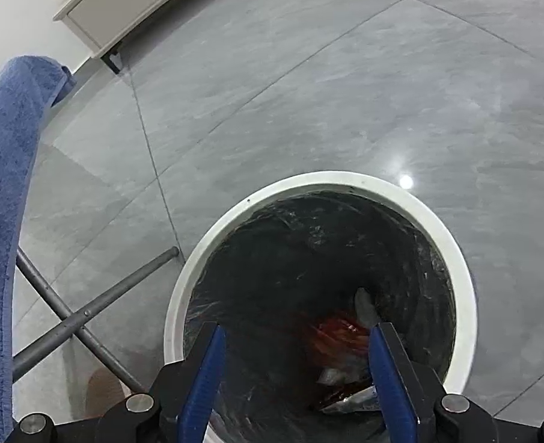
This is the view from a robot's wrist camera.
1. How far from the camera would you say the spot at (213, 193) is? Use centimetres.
75 centimetres
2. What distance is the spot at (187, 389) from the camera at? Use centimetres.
8 centimetres
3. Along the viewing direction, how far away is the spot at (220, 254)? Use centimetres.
33 centimetres
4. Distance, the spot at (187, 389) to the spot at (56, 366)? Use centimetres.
92 centimetres
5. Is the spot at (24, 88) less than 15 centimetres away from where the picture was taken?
No
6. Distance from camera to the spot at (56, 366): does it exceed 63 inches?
No
